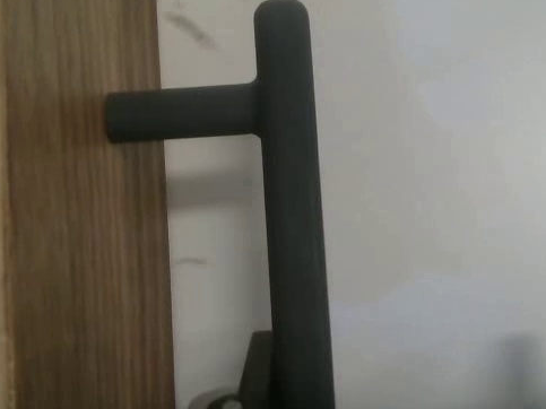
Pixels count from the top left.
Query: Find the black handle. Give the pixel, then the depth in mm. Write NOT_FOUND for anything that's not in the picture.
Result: column 293, row 216, 156 millimetres
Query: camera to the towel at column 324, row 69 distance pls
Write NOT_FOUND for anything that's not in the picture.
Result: NOT_FOUND
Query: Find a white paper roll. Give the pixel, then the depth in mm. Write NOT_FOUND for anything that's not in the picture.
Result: NOT_FOUND
